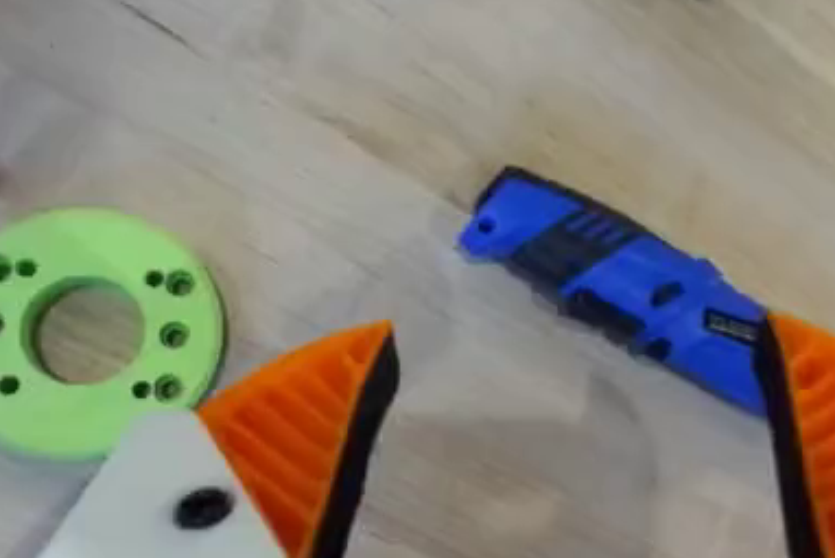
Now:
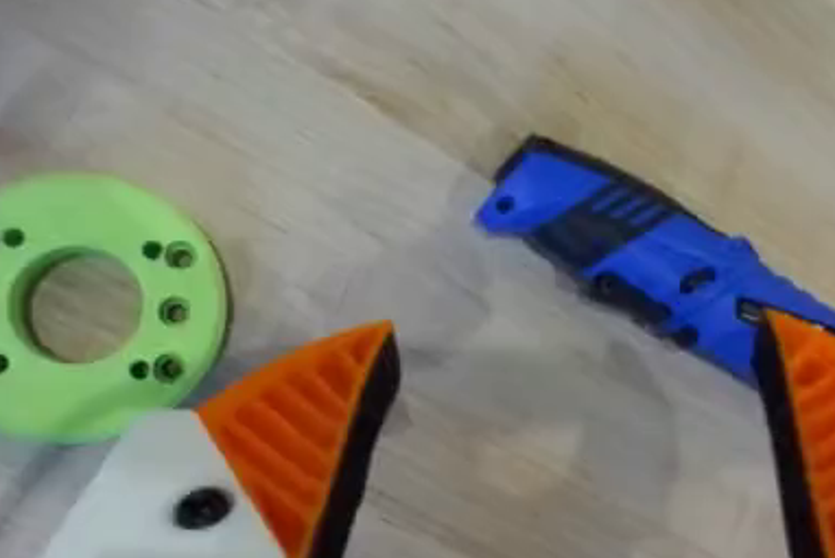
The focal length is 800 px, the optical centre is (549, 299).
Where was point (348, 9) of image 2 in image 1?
[335, 59]
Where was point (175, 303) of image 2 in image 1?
[175, 328]
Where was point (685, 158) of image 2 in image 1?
[651, 190]
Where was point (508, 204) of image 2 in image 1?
[489, 225]
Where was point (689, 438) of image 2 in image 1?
[663, 453]
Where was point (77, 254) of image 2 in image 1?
[84, 284]
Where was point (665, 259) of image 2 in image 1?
[636, 275]
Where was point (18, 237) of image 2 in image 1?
[30, 268]
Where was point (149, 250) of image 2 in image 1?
[151, 279]
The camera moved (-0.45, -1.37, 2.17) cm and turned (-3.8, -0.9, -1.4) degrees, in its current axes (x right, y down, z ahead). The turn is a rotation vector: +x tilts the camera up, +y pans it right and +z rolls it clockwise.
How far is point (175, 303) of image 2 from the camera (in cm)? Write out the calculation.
Match in image 1: (175, 328)
Lens distortion: small
Corrected for the turn = (175, 328) rotated by (3.8, 0.9, 1.4) degrees = (190, 266)
Disparity in y = 266 - 303 = -37 px
Pixels from centre = 266 - 299 = -33 px
Depth = (focal length * move down - pixels from centre * move ahead) / disparity = (800 * (-1.37) - (-33) * 2.17) / (-37) = (-1096 - (-71.61)) / (-37) = -1024.39 / (-37) = 27.7 cm
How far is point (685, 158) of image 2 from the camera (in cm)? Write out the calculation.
Match in image 1: (651, 190)
Lens distortion: small
Corrected for the turn = (651, 190) rotated by (3.8, 0.9, 1.4) degrees = (668, 138)
Disparity in y = 138 - 158 = -20 px
Pixels from centre = 138 - 299 = -161 px
Depth = (focal length * move down - pixels from centre * move ahead) / disparity = (800 * (-1.37) - (-161) * 2.17) / (-20) = (-1096 - (-349.37)) / (-20) = -746.63 / (-20) = 37.3 cm
